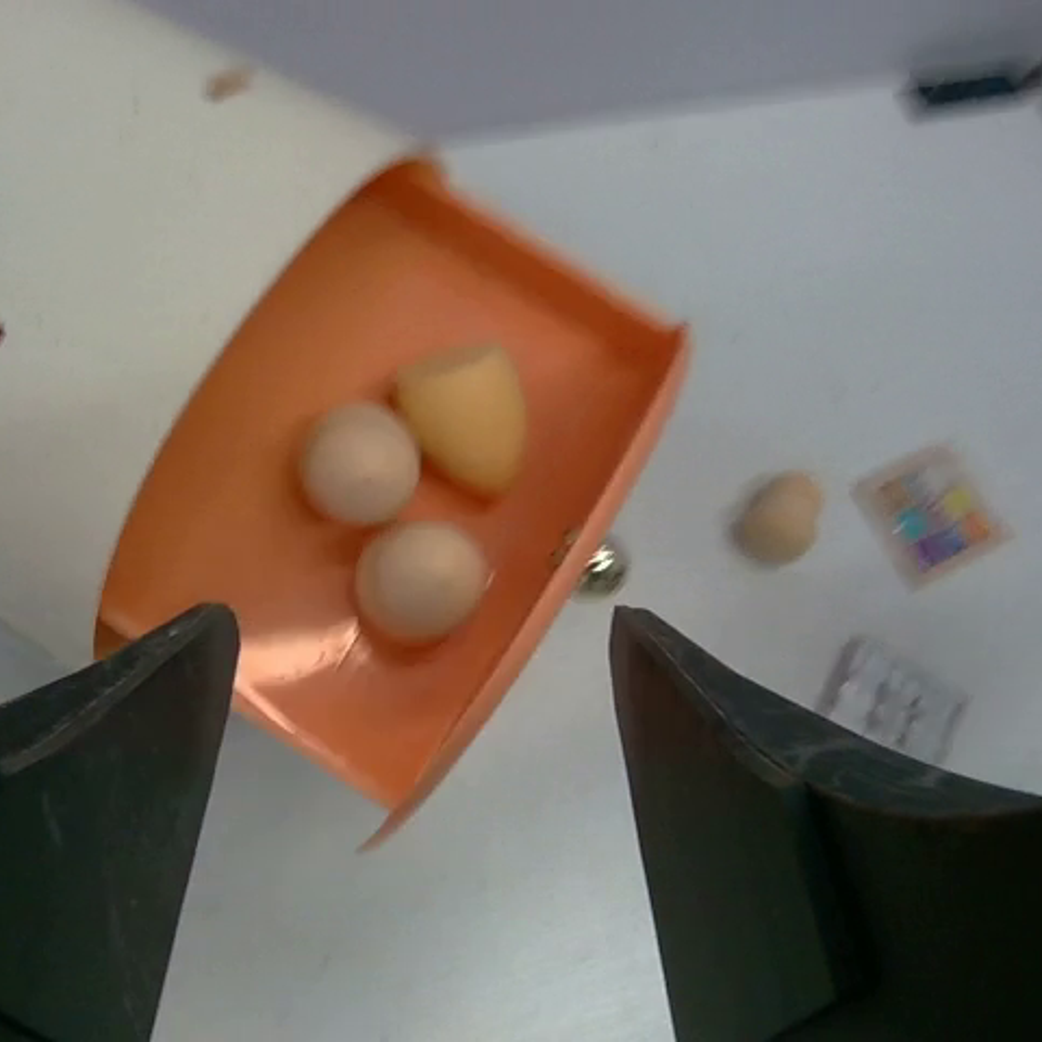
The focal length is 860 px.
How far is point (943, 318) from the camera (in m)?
0.58
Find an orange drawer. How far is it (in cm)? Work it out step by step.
Pixel: (239, 413)
Endpoints: (241, 711), (540, 247)
Apparent size = sqrt((540 - 241)^2 + (711 - 247)^2) = 552 px
Actual size ≈ 18.8 cm
Distance = focal length * actual size / apparent size = 860 * 18.8 / 552 = 29.3 cm
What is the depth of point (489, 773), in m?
0.44
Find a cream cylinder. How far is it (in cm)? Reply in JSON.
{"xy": [33, 261], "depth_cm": 23.0}
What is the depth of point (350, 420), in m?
0.26
